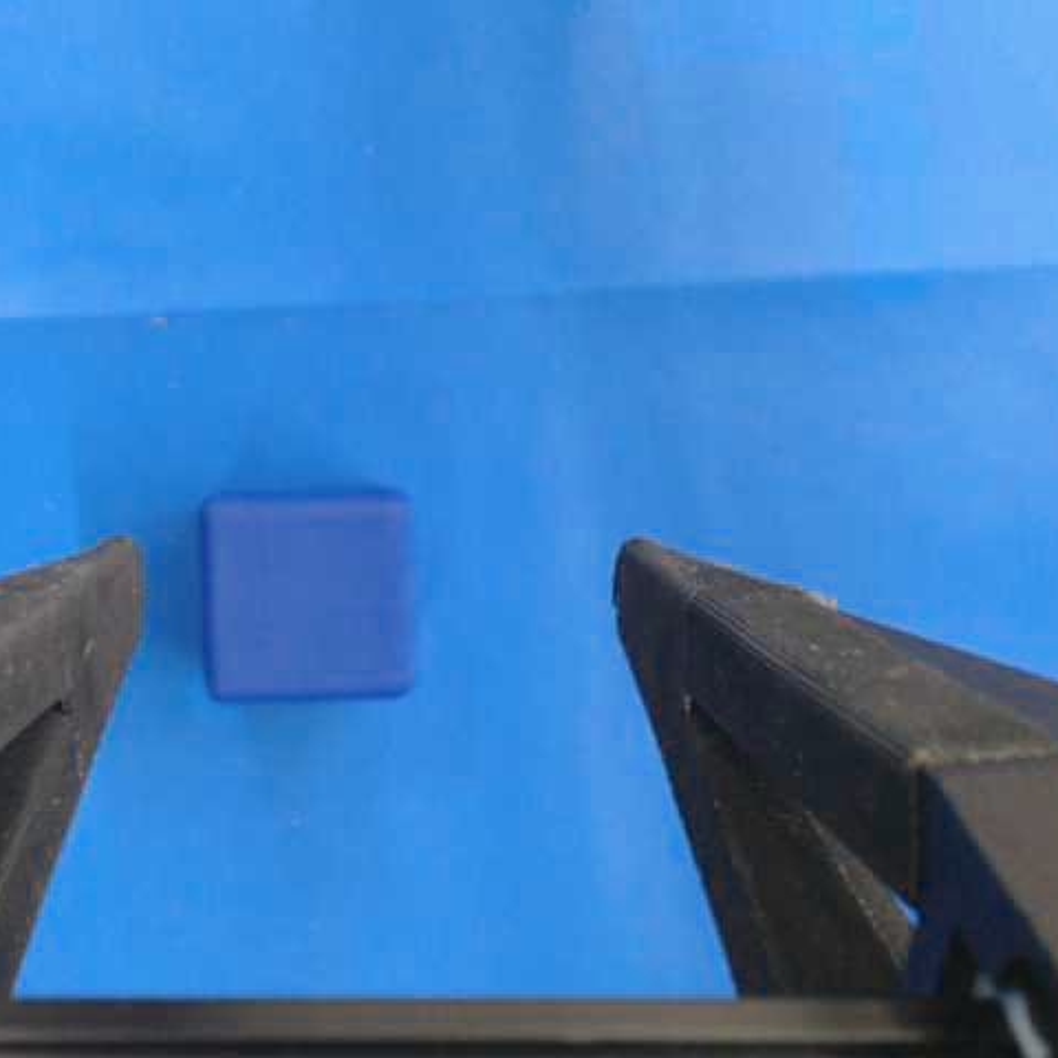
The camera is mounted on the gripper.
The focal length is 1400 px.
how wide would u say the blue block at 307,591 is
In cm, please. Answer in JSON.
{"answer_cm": 4.0}
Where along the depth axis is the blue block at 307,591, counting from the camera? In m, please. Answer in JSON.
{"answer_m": 0.266}
